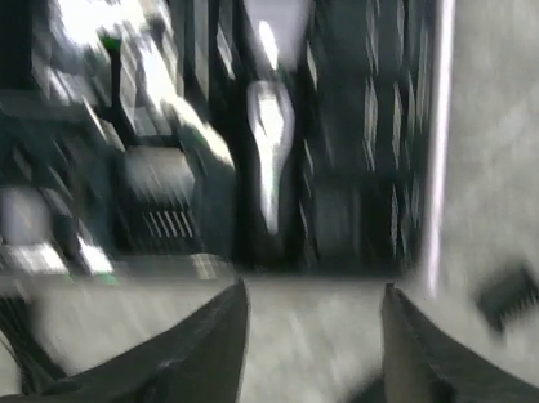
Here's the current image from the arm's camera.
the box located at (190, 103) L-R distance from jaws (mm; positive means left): +76
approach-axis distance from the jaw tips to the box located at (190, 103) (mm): 161
